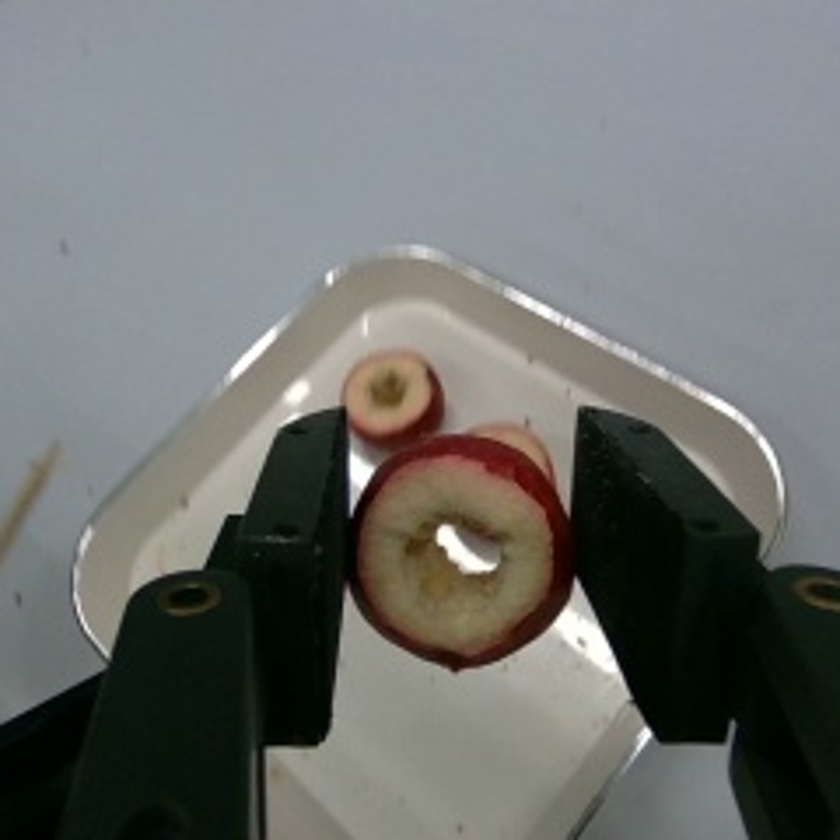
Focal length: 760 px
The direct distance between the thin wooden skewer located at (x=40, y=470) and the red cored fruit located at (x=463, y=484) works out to 21.6 cm.
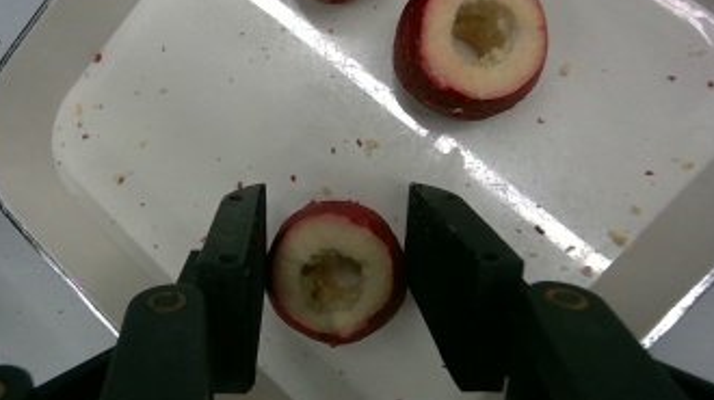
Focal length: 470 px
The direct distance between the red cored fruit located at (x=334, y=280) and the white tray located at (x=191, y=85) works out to 6.8 cm.
